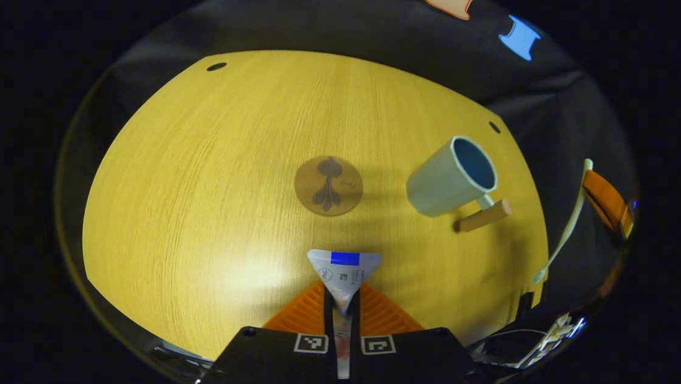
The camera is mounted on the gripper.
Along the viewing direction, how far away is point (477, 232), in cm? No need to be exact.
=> 24 cm
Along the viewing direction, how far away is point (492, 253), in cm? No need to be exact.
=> 23 cm
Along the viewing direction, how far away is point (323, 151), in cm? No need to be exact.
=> 24 cm
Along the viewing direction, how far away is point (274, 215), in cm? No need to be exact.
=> 19 cm
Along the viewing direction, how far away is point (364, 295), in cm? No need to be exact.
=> 12 cm
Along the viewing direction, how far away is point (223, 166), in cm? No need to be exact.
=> 20 cm
